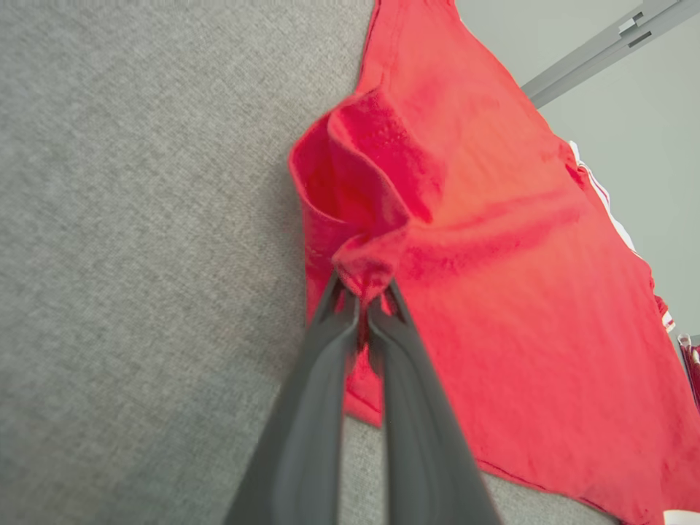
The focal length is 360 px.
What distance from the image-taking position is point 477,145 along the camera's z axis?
20.5cm

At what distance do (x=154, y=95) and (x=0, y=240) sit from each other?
54mm

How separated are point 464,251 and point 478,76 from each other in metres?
0.15

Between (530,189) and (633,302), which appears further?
(633,302)

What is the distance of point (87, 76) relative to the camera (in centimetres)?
9.0

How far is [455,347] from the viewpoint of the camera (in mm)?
143

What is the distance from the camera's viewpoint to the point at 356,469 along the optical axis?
11.2 centimetres

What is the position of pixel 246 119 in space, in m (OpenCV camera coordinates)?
(-0.034, -0.047, 0.115)

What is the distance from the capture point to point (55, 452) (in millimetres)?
75

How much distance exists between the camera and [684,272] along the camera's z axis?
85.0cm

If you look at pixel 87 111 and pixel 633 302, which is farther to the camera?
pixel 633 302

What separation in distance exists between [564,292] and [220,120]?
212mm

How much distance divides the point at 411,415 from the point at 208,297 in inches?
2.45

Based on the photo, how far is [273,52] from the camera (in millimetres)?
130

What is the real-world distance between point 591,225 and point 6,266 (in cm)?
36.0

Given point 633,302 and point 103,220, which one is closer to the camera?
point 103,220

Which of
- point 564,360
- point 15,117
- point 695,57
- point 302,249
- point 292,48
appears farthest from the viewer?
point 695,57

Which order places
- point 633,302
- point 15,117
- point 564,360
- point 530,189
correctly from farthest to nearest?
1. point 633,302
2. point 530,189
3. point 564,360
4. point 15,117

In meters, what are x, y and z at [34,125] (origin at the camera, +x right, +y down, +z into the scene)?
(-0.076, -0.033, 0.081)

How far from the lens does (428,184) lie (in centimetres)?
14.1

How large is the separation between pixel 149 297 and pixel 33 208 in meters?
0.03

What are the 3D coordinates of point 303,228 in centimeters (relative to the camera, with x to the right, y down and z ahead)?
(-1.5, -1.1, 11.4)

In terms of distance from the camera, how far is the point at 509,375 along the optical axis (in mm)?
160
